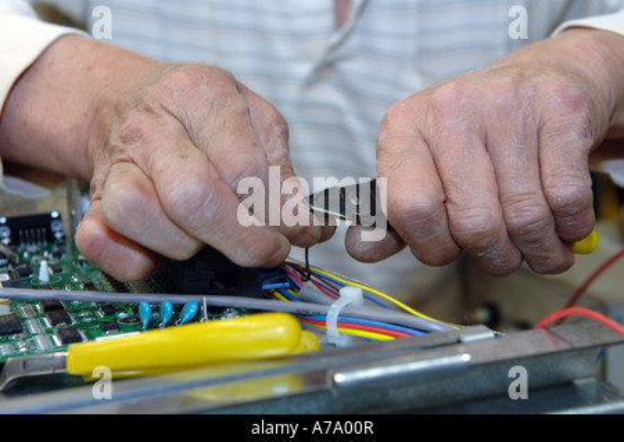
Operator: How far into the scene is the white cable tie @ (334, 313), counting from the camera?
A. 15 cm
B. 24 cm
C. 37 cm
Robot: C. 37 cm
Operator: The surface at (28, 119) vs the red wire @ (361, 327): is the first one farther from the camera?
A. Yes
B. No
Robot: A. Yes
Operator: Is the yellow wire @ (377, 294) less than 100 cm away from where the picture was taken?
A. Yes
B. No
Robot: A. Yes
